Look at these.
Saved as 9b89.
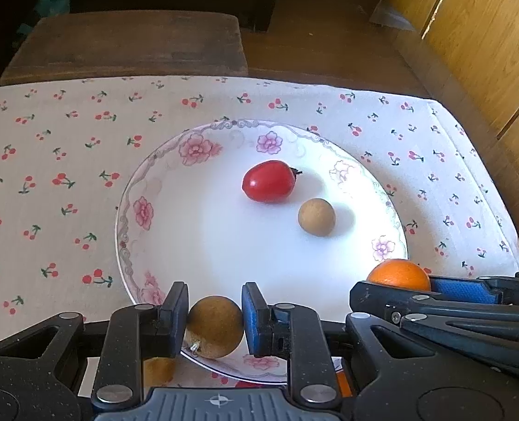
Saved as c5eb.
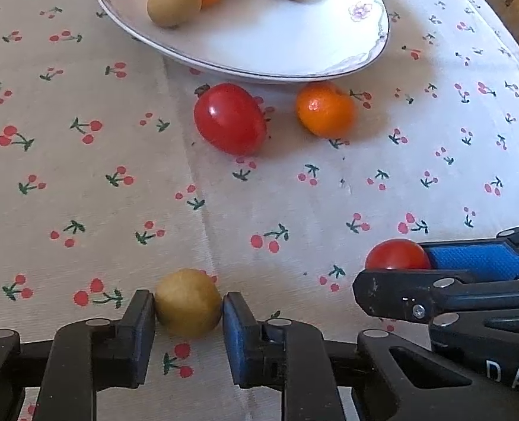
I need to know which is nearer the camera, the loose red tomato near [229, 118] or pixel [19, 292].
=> pixel [19, 292]
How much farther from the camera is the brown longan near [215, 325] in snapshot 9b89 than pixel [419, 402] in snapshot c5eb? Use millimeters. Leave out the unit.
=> 65
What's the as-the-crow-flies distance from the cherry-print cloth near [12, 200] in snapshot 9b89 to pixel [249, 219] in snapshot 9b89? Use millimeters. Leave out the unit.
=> 175
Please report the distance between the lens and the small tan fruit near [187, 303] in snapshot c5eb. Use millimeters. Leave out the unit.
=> 144
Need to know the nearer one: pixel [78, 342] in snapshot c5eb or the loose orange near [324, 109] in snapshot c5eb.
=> pixel [78, 342] in snapshot c5eb
